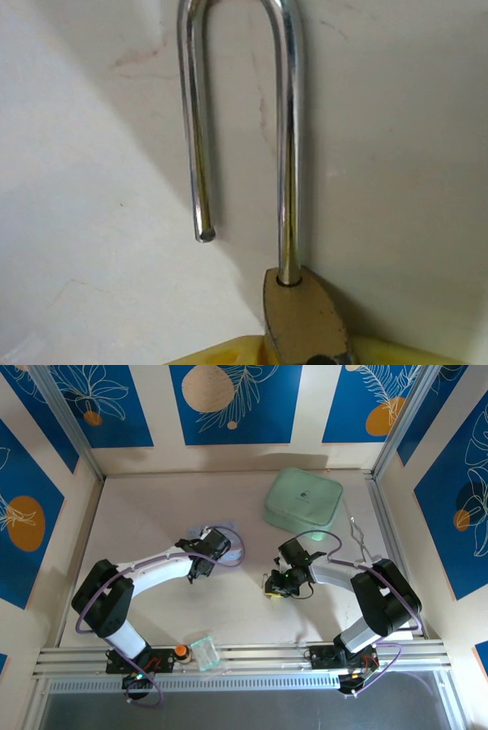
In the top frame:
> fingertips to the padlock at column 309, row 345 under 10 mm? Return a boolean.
false
